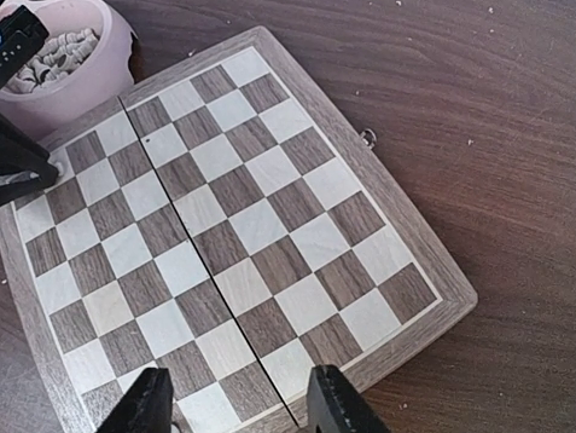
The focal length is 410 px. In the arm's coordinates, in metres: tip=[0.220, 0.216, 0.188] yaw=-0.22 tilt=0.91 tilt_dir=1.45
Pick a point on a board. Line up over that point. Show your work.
Board: pixel (220, 237)
Spot straight below the gripper: (272, 375)
Gap right in the image ≈ -0.031 m
Gap up in the image ≈ 0.092 m
Image right, in the arm's axes = (cos(yaw), sin(yaw)) = (cos(-0.22), sin(-0.22)) = (0.976, -0.218)
Image up, in the arm's axes = (-sin(yaw), cos(yaw)) = (0.218, 0.976)
Move = gap right * image right + gap up * image up = -0.031 * (0.976, -0.218) + 0.092 * (0.218, 0.976) = (-0.010, 0.097) m
New position = tip + move = (0.220, 0.216) + (-0.010, 0.097) = (0.210, 0.313) m
Length of the move = sqrt((-0.010)^2 + 0.097^2) = 0.098 m
Lined up to begin with (within 0.02 m)? 0.098 >= 0.02, so no
